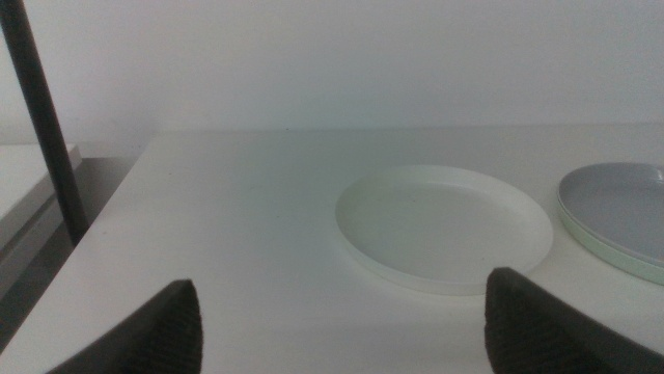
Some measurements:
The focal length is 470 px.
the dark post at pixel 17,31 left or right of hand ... Left.
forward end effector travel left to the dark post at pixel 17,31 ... 277 millimetres.
